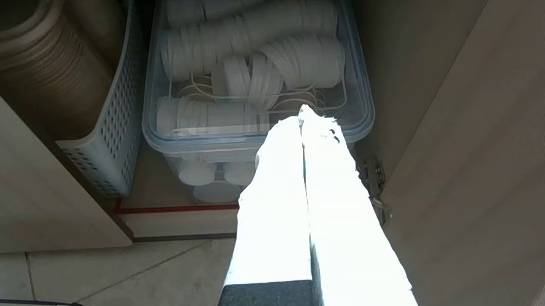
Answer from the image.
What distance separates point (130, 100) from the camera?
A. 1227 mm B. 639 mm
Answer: B
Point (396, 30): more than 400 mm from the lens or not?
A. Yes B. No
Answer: A
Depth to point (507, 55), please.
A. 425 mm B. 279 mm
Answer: B
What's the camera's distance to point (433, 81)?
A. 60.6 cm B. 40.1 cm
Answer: B
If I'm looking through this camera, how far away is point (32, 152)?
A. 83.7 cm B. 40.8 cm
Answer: B
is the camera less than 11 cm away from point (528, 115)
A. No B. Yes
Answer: A
